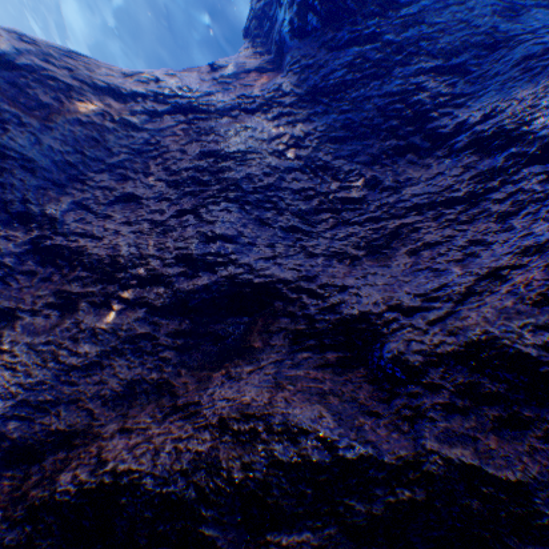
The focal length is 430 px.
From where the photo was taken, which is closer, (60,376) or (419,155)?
(60,376)

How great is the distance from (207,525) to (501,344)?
4.05 feet

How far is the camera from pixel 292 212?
2809 mm

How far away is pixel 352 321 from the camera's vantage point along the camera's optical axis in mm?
2113

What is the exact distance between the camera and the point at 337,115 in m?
3.10

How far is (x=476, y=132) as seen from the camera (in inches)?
103

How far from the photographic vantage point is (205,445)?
173 cm

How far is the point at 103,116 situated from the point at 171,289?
68.2 inches

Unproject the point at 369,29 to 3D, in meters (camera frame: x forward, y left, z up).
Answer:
(3.23, -0.71, 1.89)

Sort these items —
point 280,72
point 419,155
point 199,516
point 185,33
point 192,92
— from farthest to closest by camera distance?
1. point 185,33
2. point 280,72
3. point 192,92
4. point 419,155
5. point 199,516

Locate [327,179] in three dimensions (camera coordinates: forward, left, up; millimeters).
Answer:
(2903, -336, 655)

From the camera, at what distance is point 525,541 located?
143cm

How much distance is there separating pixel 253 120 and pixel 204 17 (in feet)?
35.0

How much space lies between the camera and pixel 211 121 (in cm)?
330

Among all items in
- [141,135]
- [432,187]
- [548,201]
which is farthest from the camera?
[141,135]

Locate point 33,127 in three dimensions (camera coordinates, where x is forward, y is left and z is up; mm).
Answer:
(2812, 1759, 1075)

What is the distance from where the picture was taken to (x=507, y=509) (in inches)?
57.6

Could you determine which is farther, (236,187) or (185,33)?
(185,33)

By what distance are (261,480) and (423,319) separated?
2.99ft

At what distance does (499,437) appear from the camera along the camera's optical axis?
62.0 inches

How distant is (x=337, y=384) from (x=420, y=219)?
1.08 m

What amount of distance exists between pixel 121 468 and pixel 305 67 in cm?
312

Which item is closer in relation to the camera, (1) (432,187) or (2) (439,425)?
(2) (439,425)
